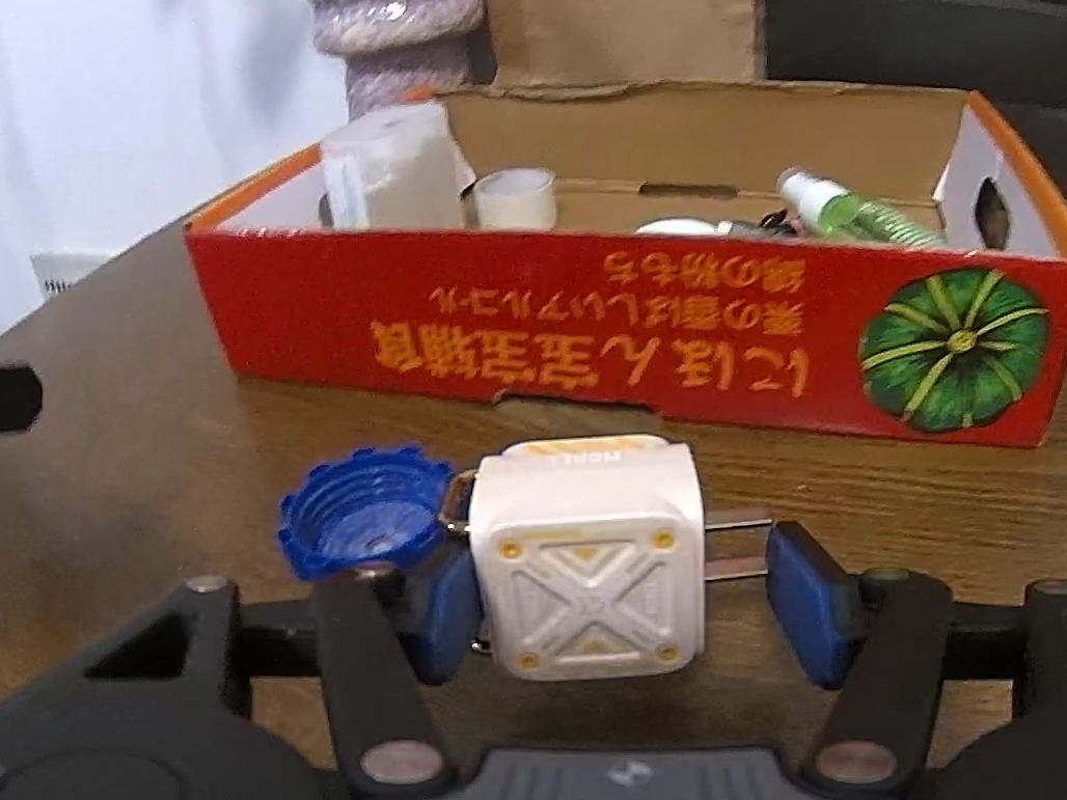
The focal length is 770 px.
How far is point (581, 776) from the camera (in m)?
0.05
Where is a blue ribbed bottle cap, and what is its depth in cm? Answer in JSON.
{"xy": [362, 524], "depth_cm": 20.9}
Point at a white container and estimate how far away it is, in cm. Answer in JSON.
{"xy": [393, 171], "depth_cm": 31.8}
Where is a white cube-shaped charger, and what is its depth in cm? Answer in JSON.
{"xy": [596, 566], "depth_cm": 12.4}
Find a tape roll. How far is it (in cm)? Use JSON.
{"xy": [515, 197], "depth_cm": 39.6}
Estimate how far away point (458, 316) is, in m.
0.26
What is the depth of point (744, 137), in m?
0.42
